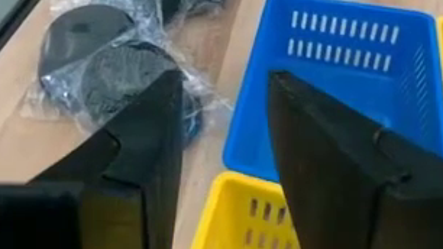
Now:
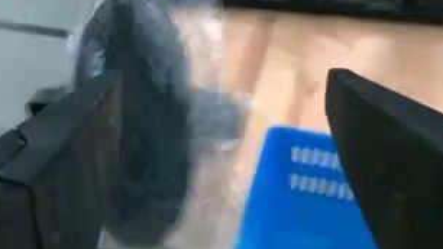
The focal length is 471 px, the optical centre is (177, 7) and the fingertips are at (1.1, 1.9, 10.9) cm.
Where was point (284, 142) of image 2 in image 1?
[283, 7]
